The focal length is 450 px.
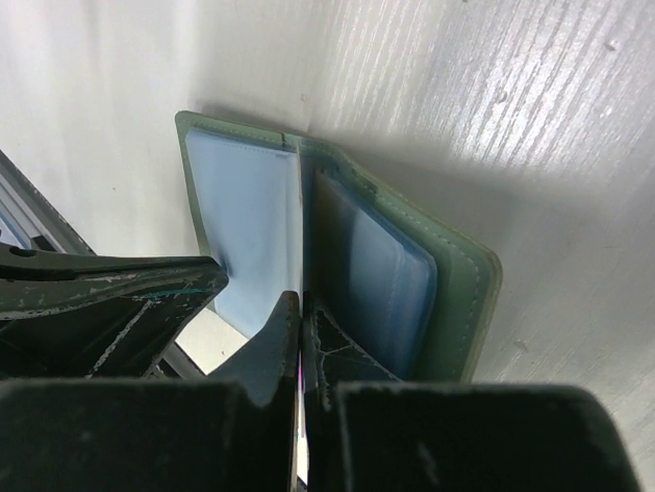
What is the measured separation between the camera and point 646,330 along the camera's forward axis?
0.351 feet

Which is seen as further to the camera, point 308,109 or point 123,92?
point 123,92

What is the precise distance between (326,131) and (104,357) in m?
0.120

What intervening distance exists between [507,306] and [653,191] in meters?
0.045

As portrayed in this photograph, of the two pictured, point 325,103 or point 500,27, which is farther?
point 325,103

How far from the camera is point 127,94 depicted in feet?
0.746

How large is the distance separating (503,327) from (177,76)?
16.5cm

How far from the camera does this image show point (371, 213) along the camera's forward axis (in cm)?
13.9

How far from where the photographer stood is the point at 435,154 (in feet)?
0.418

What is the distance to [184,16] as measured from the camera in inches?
7.04

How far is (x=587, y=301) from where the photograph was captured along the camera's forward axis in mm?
113

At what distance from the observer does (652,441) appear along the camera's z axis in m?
0.114

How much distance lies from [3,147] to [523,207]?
18.47 inches

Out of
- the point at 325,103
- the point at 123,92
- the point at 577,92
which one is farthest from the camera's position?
the point at 123,92

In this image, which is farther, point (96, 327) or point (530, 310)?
point (96, 327)

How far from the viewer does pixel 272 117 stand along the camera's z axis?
0.165 m

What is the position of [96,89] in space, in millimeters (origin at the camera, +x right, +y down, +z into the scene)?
(-131, -89, 248)

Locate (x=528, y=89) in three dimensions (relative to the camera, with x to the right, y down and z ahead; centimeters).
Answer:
(4.7, -3.7, 10.7)

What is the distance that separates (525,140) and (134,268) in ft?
0.484

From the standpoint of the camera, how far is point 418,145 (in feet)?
0.427

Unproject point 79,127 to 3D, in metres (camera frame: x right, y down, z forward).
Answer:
(-0.159, -0.075, 0.279)

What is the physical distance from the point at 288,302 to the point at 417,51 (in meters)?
0.077

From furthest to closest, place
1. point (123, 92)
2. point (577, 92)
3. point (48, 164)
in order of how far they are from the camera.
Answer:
point (48, 164)
point (123, 92)
point (577, 92)
